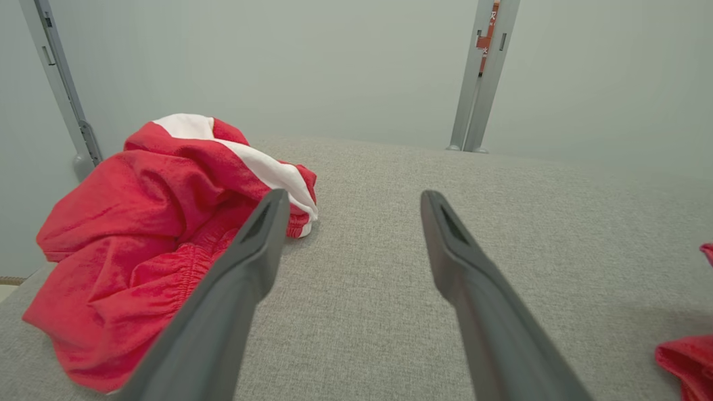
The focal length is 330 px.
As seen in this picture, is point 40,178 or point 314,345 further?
point 40,178

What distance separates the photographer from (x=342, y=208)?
0.34 meters

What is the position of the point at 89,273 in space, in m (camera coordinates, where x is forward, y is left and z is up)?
(0.190, 0.159, -0.044)

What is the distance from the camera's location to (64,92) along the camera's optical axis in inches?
24.41

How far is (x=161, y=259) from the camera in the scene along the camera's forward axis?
212 mm

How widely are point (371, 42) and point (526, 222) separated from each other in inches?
21.40

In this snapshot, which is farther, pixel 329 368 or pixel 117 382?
pixel 329 368

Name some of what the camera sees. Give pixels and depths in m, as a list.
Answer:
- shorts [147, 234]: 0.210 m

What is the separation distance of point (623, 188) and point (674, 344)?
26.5 centimetres

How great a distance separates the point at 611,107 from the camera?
0.73 metres

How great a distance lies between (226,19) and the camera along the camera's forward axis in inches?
27.71

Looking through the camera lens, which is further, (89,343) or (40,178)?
(40,178)

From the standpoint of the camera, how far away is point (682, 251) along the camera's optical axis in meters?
0.31

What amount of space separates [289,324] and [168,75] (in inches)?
31.50

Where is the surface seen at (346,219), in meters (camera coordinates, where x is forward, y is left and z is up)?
(0.323, 0.010, -0.018)

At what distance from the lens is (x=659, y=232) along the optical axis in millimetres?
329

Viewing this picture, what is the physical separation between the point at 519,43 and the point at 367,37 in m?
0.32

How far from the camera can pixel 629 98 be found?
719mm
